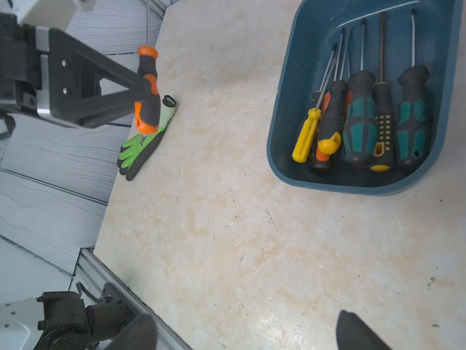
Is the horizontal gap from the handle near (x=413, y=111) to the right edge bigger than half the image width? -> no
To measure how far the handle is from the gripper, holding the tape's zero end at the gripper, which way would the tape run as seen from the camera, left or right? -> right
